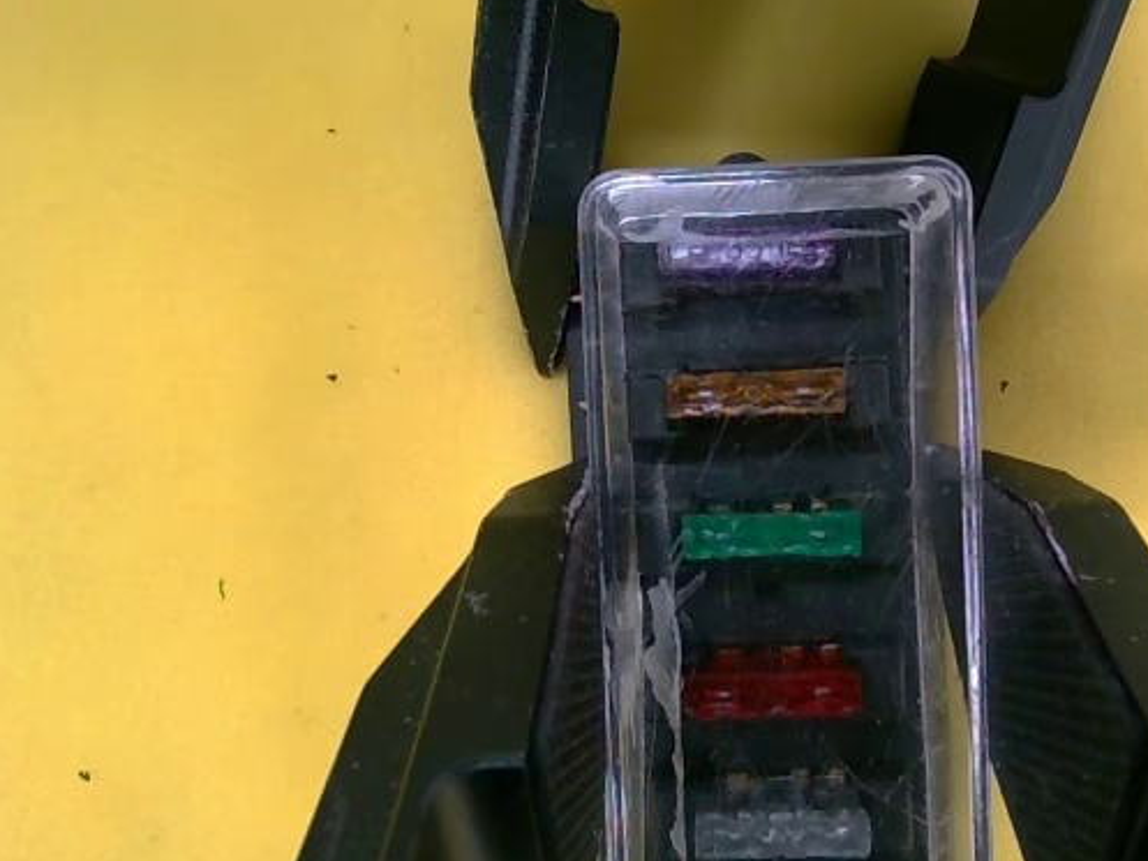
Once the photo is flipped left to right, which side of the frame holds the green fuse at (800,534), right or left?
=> Left
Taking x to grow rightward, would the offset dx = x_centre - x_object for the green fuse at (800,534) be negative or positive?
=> Negative
